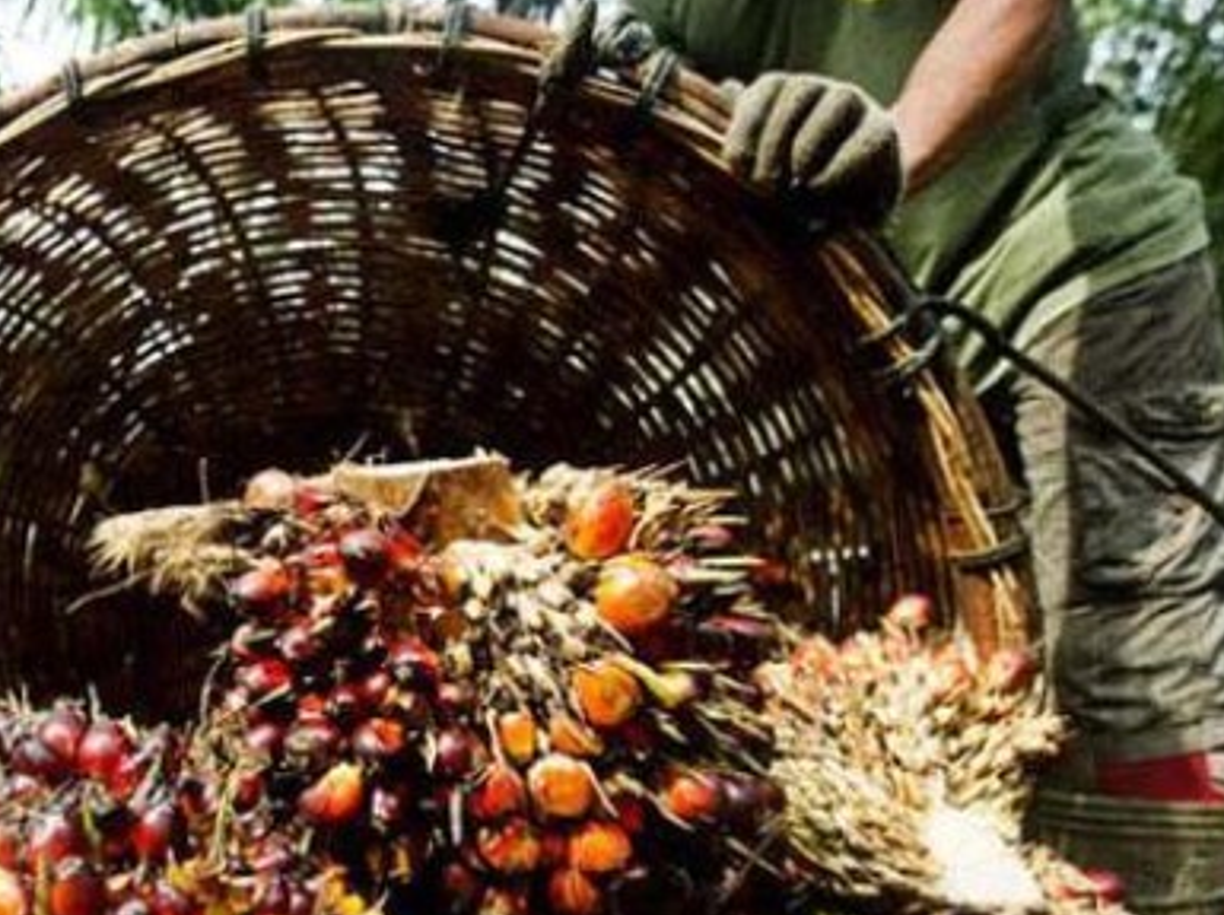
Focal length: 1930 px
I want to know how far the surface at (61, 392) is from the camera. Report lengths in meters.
I'd say 1.520 m.
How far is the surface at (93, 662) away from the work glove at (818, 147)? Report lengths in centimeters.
Estimated: 73.4 cm.
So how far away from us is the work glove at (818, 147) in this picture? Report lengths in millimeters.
It's roughly 1152 mm from the lens.
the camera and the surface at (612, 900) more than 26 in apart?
Yes
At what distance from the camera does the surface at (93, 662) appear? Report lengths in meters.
It's about 1.593 m away.
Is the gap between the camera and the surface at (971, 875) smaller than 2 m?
Yes
